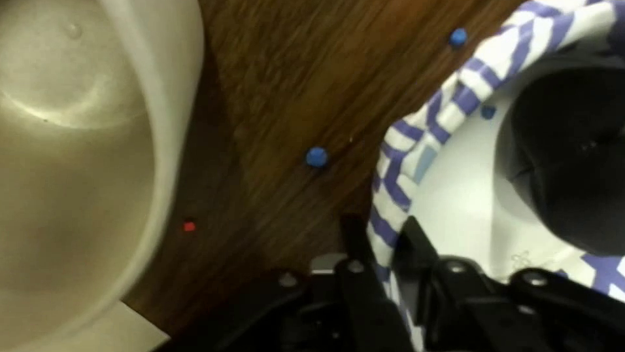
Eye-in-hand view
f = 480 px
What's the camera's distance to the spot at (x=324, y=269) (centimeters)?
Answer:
About 13.5cm from the camera.
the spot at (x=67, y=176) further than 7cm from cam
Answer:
yes
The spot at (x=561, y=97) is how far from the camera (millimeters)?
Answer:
Looks like 150mm.
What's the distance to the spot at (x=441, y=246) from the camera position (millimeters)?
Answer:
About 200mm.
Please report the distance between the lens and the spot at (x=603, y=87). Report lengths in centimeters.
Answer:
It's 14.4cm away.
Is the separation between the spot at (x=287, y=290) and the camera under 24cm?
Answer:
yes
